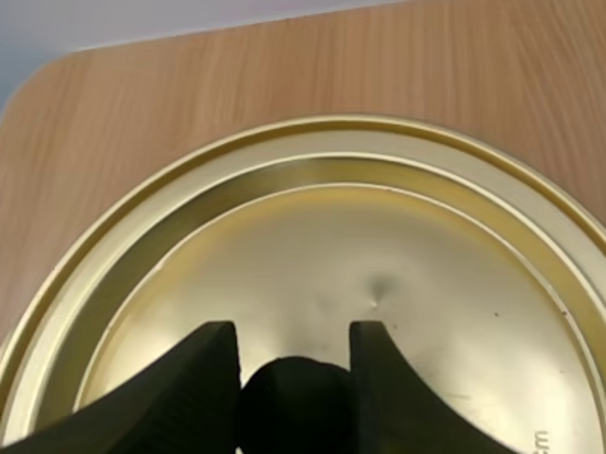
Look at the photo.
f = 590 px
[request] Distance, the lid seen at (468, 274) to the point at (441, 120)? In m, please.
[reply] 0.158 meters
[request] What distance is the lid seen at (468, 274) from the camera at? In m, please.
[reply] 0.149 meters
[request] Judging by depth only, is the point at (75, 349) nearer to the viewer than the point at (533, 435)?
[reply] no
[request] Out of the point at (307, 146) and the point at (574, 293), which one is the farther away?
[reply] the point at (307, 146)
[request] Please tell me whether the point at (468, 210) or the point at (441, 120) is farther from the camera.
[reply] the point at (441, 120)
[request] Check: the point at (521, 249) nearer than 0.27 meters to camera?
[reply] yes
